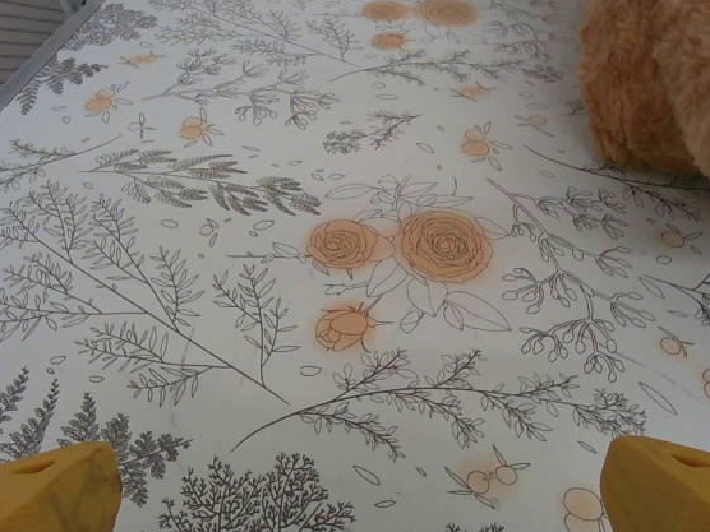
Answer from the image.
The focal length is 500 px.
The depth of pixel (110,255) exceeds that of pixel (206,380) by 3.3 cm.
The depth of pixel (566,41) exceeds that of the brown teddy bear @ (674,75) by 13.3 cm.
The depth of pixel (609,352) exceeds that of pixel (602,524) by 3.5 cm.
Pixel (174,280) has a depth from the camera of 19.3 cm.
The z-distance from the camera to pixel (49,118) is 25.6 cm.
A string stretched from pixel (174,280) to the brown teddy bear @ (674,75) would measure 19.7 cm.
